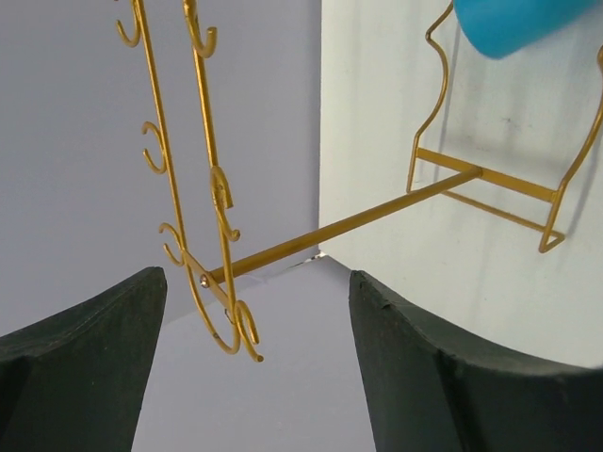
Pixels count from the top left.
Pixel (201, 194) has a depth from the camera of 56.8 cm.
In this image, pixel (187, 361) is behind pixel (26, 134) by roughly 14.1 cm.
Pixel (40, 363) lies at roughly 6.7 cm from the camera.
